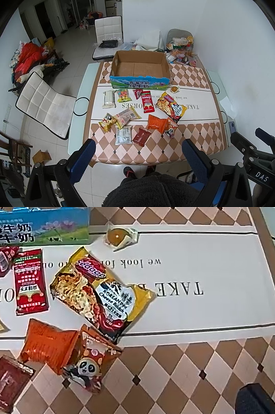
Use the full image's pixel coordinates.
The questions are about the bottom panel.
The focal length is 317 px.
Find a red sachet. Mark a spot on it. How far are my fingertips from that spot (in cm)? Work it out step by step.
Where the fingertips would meet: pixel (111, 382), depth ≈ 12.9 cm
Red sachet: pixel (30, 281), depth ≈ 62.6 cm
Forward = object depth - fingertip depth = 62.6 - 12.9 = 49.7 cm
Right of the fingertips ≈ -15.9 cm
Down from the fingertips ≈ -6.3 cm
Straight-line distance = √(forward² + right² + down²) = √(49.7² + (-15.9)² + (-6.3)²) = 52.6 cm
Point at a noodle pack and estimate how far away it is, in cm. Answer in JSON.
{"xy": [103, 293], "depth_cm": 59.0}
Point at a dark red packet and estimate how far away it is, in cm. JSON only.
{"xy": [6, 383], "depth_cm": 53.5}
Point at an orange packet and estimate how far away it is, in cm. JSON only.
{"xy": [49, 345], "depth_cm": 53.9}
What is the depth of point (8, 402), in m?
0.521
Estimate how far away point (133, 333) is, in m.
0.593
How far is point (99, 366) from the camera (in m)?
0.532
